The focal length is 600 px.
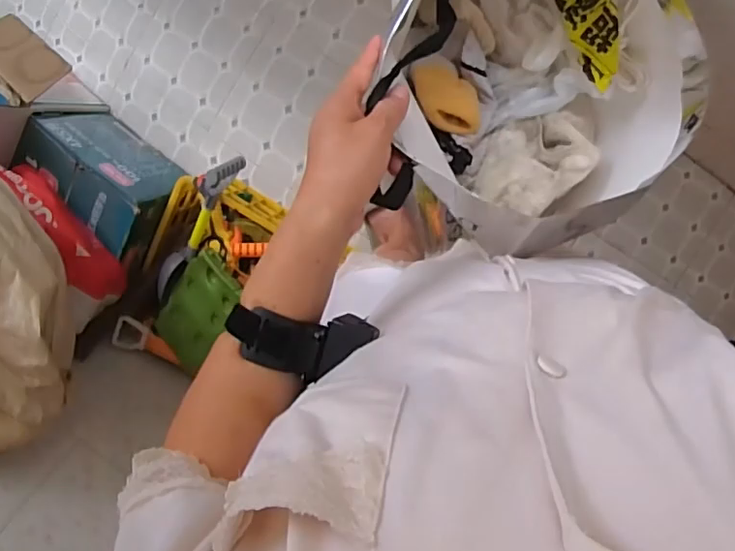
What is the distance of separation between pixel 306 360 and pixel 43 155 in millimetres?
990

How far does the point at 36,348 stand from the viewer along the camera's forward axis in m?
0.688

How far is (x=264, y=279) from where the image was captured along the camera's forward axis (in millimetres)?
398

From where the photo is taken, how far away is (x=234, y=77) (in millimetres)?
1361

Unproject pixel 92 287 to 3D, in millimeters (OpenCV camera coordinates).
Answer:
(-512, 34, 1007)

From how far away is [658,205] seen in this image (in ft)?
4.390

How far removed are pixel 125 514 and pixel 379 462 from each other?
0.196m

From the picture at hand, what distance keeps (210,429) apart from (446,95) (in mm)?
423

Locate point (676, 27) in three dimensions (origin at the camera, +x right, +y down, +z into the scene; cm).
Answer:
(31.8, -26.6, 53.0)

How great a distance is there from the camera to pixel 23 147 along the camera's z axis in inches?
42.95

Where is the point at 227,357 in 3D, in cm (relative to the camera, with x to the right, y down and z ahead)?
(-9.7, 5.5, 39.2)

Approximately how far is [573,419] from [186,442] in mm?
258

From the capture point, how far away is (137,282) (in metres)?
1.260

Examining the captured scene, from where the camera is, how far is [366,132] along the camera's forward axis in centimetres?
40.5

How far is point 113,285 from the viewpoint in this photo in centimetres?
110.9

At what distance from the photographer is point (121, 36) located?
137.7 centimetres

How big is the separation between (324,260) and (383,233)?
92.6 cm
